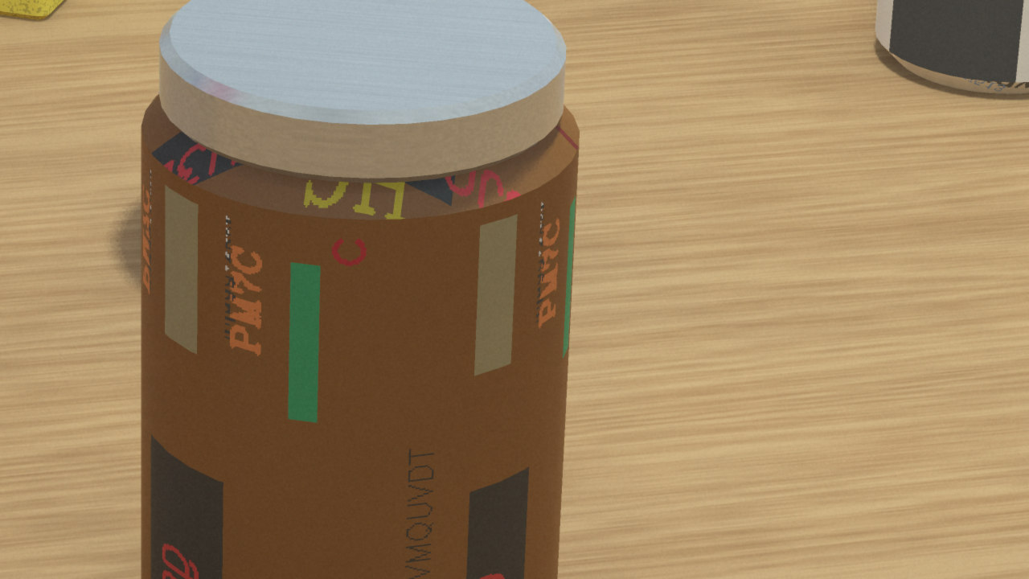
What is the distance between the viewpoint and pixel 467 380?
2.614 ft

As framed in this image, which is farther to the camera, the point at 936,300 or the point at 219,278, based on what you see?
the point at 936,300

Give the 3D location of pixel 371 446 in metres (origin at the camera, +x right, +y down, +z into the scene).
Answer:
(-0.028, 0.030, 0.796)

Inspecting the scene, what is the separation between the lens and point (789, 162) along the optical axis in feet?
3.628

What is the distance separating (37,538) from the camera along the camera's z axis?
90.4 cm

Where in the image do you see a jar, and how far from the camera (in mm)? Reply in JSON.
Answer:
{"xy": [356, 291], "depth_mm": 781}

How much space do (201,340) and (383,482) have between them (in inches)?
1.77

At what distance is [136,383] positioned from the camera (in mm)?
973

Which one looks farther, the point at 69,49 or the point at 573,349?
the point at 69,49

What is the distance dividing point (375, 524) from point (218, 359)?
1.77 inches

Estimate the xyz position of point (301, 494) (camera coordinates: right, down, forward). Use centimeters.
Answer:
(-4.1, 4.0, 80.1)

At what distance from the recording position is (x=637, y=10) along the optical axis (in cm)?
120.1

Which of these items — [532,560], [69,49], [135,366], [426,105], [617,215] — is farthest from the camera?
[69,49]

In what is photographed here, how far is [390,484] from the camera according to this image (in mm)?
800

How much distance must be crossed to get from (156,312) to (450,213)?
6.9 cm

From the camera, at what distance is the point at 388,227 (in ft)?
2.546

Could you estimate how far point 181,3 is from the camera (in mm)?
1192

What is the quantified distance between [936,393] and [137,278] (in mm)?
201
